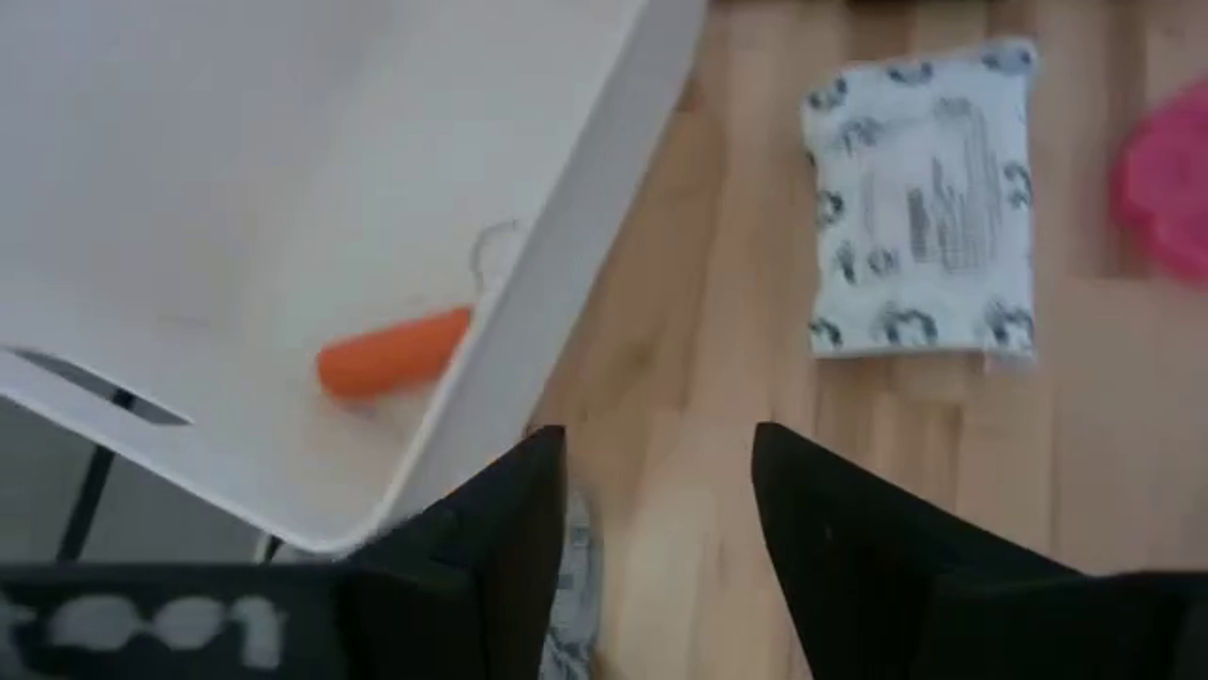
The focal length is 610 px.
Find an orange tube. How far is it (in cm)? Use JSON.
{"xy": [393, 354], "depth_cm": 39.1}
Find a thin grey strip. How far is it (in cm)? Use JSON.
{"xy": [474, 257], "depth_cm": 41.9}
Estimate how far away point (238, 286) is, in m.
0.42
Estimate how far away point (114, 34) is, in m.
0.33
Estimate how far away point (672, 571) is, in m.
0.36
